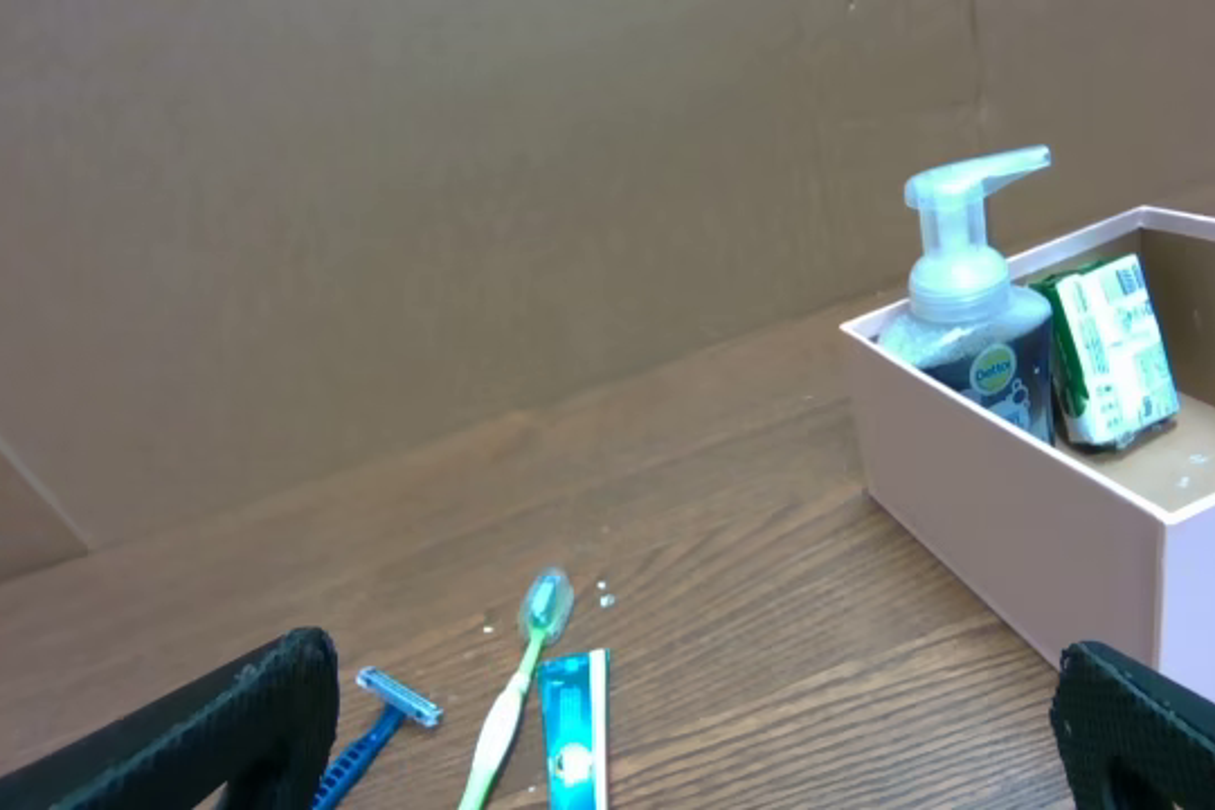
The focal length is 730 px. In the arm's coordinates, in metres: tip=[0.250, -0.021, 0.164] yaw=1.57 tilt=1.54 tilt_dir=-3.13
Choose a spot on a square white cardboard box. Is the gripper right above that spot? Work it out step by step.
Square white cardboard box: pixel (1211, 550)
Going straight down, the gripper lands: below the image
Error right in the image ≈ 0.124 m
Error up in the image ≈ 0.091 m
Image right, in the arm's axes = (cos(yaw), sin(yaw)) = (cos(1.57), sin(1.57)) = (0.001, 1.000)
Image up, in the arm's axes = (-sin(yaw), cos(yaw)) = (-1.000, 0.001)
Move = error right * image right + error up * image up = 0.124 * (0.001, 1.000) + 0.091 * (-1.000, 0.001) = (-0.091, 0.124) m
New position = tip + move = (0.250, -0.021) + (-0.091, 0.124) = (0.159, 0.103) m
Distance to move = sqrt((-0.091)^2 + 0.124^2) = 0.154 m
Lined up (within 0.02 m)? 0.154 >= 0.02, so no
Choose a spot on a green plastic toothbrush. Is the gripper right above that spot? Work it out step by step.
Green plastic toothbrush: pixel (547, 606)
Going straight down, the gripper lands: below the image
Error right in the image ≈ -0.121 m
Error up in the image ≈ 0.208 m
Image right, in the arm's axes = (cos(yaw), sin(yaw)) = (cos(1.57), sin(1.57)) = (0.001, 1.000)
Image up, in the arm's axes = (-sin(yaw), cos(yaw)) = (-1.000, 0.001)
Move = error right * image right + error up * image up = -0.121 * (0.001, 1.000) + 0.208 * (-1.000, 0.001) = (-0.208, -0.121) m
New position = tip + move = (0.250, -0.021) + (-0.208, -0.121) = (0.042, -0.142) m
Distance to move = sqrt((-0.208)^2 + (-0.121)^2) = 0.241 m
Lined up (within 0.02 m)? 0.241 >= 0.02, so no
